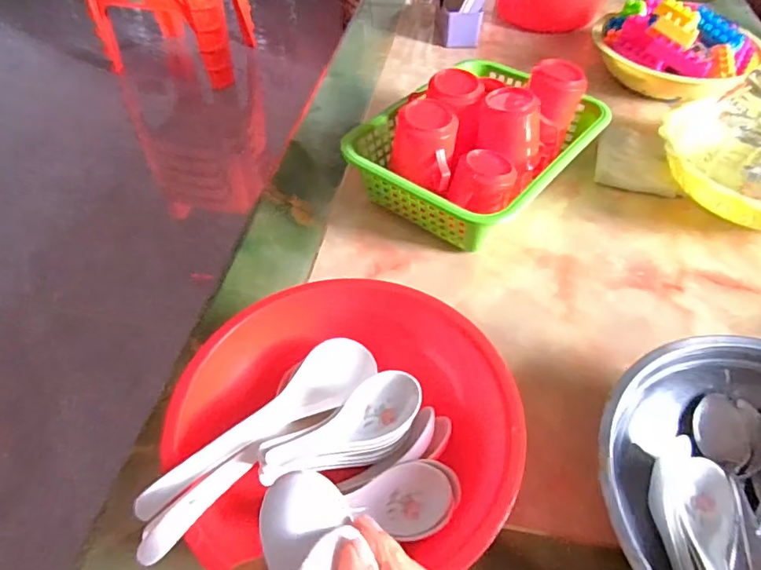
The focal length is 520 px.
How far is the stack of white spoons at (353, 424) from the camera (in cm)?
37.7
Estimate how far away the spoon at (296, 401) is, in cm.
39.2
